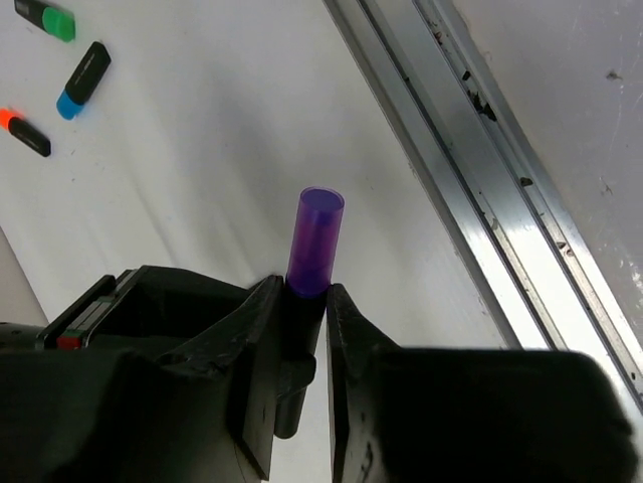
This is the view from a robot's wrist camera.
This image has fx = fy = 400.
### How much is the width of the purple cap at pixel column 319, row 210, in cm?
1.4 cm or so.

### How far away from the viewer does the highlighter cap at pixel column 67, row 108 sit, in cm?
About 43.6 cm.

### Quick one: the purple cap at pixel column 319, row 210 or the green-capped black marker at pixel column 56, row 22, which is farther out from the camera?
I think the green-capped black marker.

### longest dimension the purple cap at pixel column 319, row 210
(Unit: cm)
Maybe 3.8 cm.

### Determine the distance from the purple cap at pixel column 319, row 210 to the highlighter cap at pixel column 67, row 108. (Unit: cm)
My estimate is 44.5 cm.

